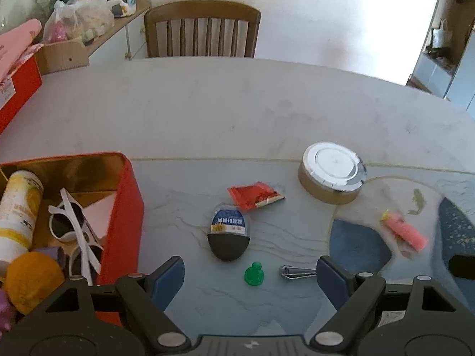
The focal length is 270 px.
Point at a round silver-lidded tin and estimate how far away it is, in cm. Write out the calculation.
Location: (332, 172)
Endpoints: (301, 161), (362, 185)
Span in pixels = √((362 - 301)² + (185 - 161)²) = 66 px
Real span ≈ 7.1 cm
Depth = focal length × real span / span in pixels = 270 × 7.1 / 66 = 29.0 cm
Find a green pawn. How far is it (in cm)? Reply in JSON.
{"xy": [254, 273], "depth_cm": 21.6}
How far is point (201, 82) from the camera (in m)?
0.423
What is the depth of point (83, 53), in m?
0.454
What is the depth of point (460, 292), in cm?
21.6
